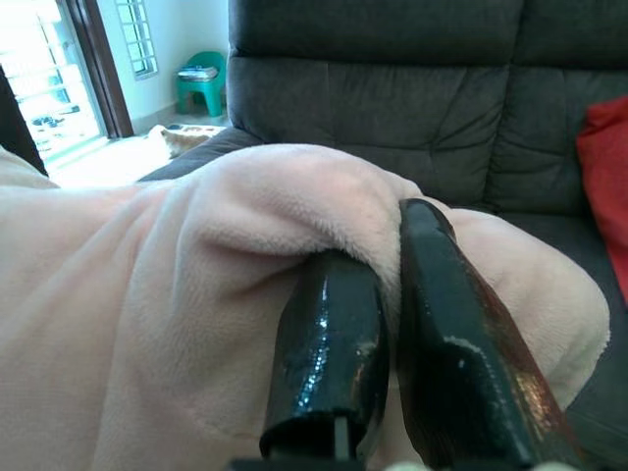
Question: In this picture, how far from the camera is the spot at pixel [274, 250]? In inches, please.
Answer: 2.8

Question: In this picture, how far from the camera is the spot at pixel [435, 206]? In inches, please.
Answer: 3.7

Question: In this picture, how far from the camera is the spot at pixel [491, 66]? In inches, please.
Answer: 36.5

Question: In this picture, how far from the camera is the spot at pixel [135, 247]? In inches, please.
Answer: 4.1

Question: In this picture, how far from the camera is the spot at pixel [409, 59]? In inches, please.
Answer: 37.1

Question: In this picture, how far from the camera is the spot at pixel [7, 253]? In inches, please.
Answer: 4.5

